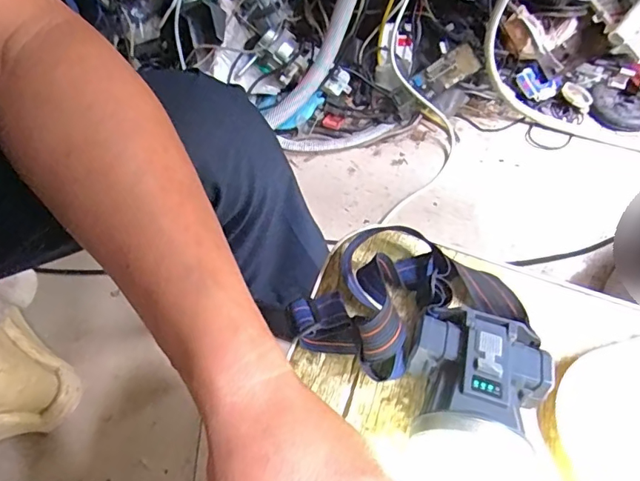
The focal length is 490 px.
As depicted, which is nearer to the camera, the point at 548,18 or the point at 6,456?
the point at 6,456

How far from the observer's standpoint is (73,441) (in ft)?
2.350

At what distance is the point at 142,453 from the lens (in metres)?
0.707

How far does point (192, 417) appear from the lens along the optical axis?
735 mm

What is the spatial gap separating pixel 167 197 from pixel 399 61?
0.849 metres

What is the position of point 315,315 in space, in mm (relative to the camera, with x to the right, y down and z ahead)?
(-3, 43, 291)

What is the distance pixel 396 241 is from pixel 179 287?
0.167 m

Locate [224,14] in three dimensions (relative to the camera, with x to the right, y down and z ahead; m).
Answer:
(-0.183, -0.431, 0.915)

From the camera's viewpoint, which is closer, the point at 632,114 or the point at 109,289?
the point at 109,289

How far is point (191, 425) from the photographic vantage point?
73.1 centimetres

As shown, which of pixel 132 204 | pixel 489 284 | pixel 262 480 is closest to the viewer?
pixel 262 480

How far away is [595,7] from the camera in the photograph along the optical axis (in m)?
0.905

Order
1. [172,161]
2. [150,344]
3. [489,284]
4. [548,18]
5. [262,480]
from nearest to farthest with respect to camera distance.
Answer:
1. [262,480]
2. [172,161]
3. [489,284]
4. [150,344]
5. [548,18]

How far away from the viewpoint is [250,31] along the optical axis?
953 mm

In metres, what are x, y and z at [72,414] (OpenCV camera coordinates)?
(-0.362, 0.253, 0.726)

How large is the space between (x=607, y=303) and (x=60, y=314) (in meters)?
0.770

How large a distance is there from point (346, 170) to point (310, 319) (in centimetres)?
67.6

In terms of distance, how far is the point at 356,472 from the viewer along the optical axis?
0.606ft

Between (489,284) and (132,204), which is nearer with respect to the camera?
(132,204)

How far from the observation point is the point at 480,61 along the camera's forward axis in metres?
0.932

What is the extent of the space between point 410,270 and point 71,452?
633 millimetres

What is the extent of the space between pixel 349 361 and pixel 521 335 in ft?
0.317

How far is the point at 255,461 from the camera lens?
183 millimetres
